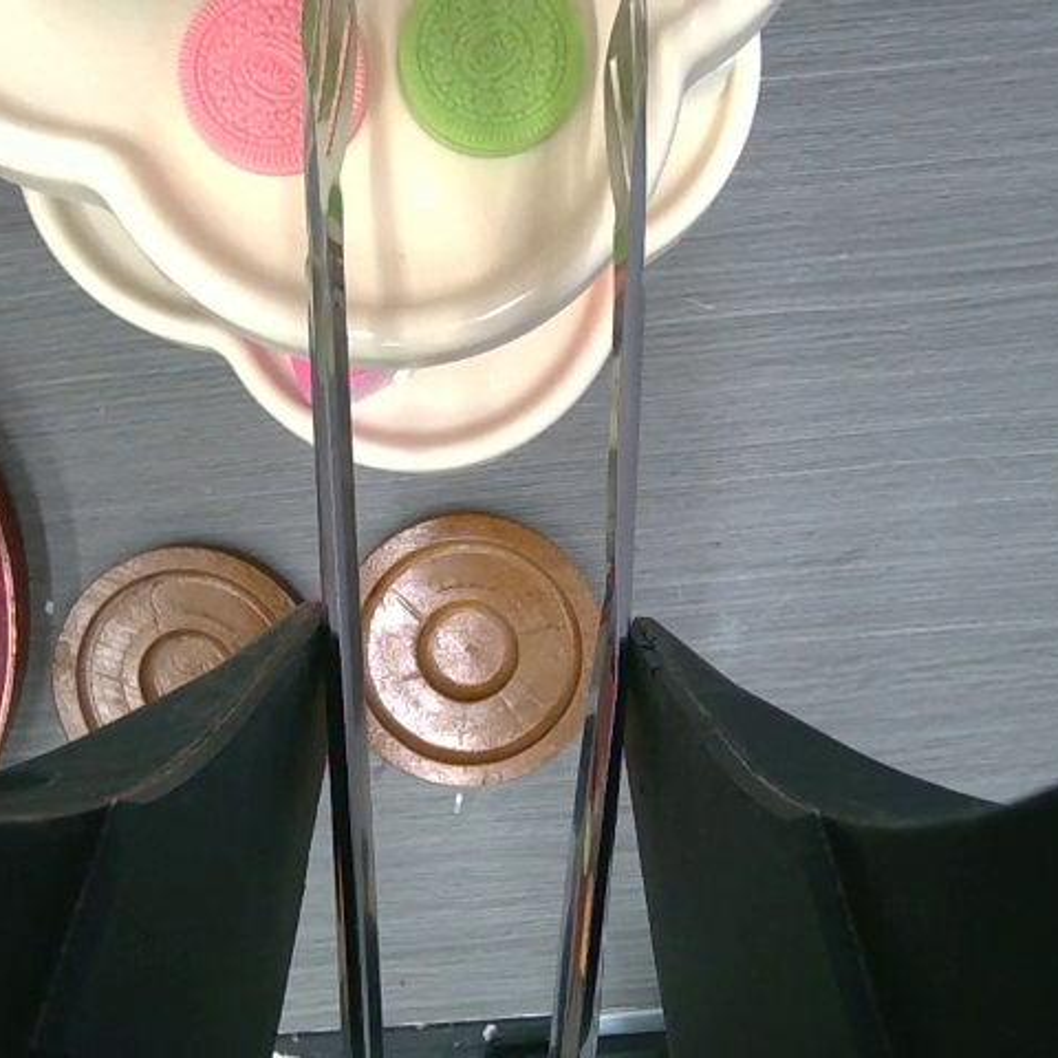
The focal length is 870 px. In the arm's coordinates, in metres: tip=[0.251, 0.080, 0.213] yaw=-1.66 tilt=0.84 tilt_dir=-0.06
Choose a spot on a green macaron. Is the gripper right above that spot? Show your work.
Green macaron: at (490, 67)
Where the gripper would land: (501, 555)
Gap right in the picture: about 0.000 m
Gap up in the picture: about 0.124 m
Picture right, in the arm's axes = (cos(yaw), sin(yaw)) = (cos(-1.66), sin(-1.66)) = (-0.089, -0.996)
Picture up, in the arm's axes = (-sin(yaw), cos(yaw)) = (0.996, -0.089)
Move = gap right * picture right + gap up * picture up = 0.000 * (-0.089, -0.996) + 0.124 * (0.996, -0.089) = (0.124, -0.011) m
Target = tip + move = (0.251, 0.080) + (0.124, -0.011) = (0.375, 0.069) m
Distance to move = sqrt(0.124^2 + (-0.011)^2) = 0.124 m
Lined up (within 0.02 m)? 0.124 >= 0.02, so no
